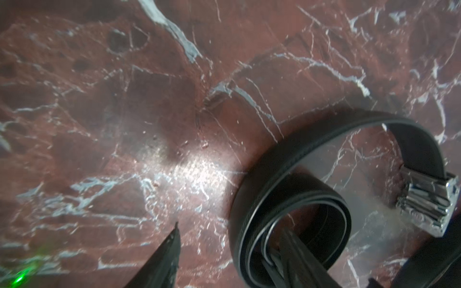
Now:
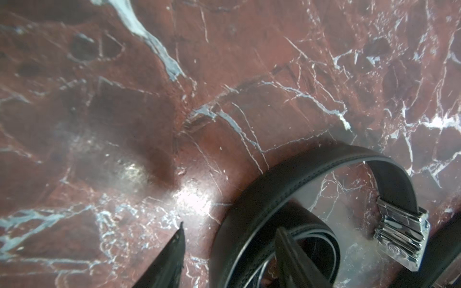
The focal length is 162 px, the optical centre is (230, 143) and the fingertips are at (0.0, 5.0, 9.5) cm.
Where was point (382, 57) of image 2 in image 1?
[409, 11]
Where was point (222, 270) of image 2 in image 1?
[238, 231]
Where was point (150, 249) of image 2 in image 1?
[183, 210]
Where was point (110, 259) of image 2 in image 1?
[153, 217]
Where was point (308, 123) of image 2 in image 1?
[322, 93]
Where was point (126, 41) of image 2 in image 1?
[150, 30]
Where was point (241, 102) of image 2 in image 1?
[255, 77]
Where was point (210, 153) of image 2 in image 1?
[229, 126]
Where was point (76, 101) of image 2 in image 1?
[117, 88]
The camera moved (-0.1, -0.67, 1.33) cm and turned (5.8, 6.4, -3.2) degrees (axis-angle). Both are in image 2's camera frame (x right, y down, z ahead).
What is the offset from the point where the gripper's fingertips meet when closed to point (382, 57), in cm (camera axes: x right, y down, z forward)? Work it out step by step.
Same point in image 1: (409, 11)
Lens distortion: small
With the camera's turn undone = (409, 11) rotated by (-5.8, -6.4, 3.2) degrees = (369, 56)
Parallax in x = 369 − 382 = -13 px
Pixels from centre = 369 − 230 = 139 px
Depth = (focal length × move right − pixels from centre × move ahead) / parallax = (162 × (-0.1) − 139 × 1.33) / (-13) = (-16.2 − 184.87) / (-13) = -201.07 / (-13) = 15.5 cm
Right of the camera ≈ 14.7 cm
Down from the camera ≈ -7.8 cm
From the fingertips = (right, down, depth) − fingertips = (14.7, -7.8, 15.5) − (0.0, 5.0, 9.5) = (14.7, -12.8, 6.0) cm
Between the fingers? no
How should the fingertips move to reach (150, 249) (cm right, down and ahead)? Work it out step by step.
Same point in image 1: (183, 210)
Lens distortion: small
With the camera's turn undone = (183, 210) rotated by (-5.8, -6.4, 3.2) degrees = (155, 230)
Parallax in y = 230 − 249 = -19 px
Pixels from centre = 230 − 143 = 87 px
Depth = (focal length × move down − pixels from centre × move ahead) / parallax = (162 × (-0.67) − 87 × 1.33) / (-19) = (-108.54 − 115.71) / (-19) = -224.25 / (-19) = 11.8 cm
Right of the camera ≈ -5.9 cm
Down from the camera ≈ 7.3 cm
From the fingertips = (right, down, depth) − fingertips = (-5.9, 7.3, 11.8) − (0.0, 5.0, 9.5) = (-5.9, 2.3, 2.3) cm
Between the fingers? no
